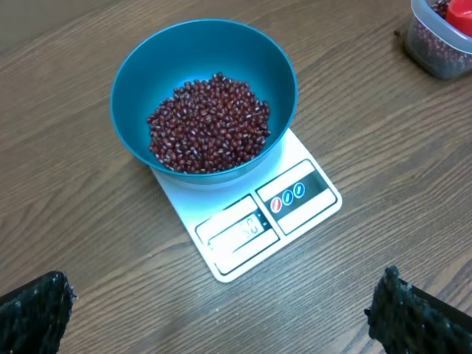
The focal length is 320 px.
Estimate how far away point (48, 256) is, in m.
0.340
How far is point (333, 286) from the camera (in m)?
0.311
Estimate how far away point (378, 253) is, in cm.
32.0
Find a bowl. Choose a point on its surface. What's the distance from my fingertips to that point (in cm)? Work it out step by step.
Where the fingertips would meet: at (223, 291), depth ≈ 9.5 cm
Bowl: at (204, 47), depth ≈ 33.8 cm
Forward = object depth - fingertip depth = 33.8 - 9.5 = 24.3 cm
Right of the fingertips ≈ -2.3 cm
Down from the fingertips ≈ -17.2 cm
Distance = √(forward² + right² + down²) = √(24.3² + (-2.3)² + (-17.2)²) = 29.9 cm
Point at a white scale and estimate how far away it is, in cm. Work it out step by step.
Position in the image: (246, 215)
Edges: (187, 229), (310, 155)
Span in the image = √((310 - 187)² + (229 - 155)²) = 144 px
True span ≈ 15.1 cm
Distance from the camera = focal length · true span / span in the image = 320 · 15.1 / 144 = 33.6 cm
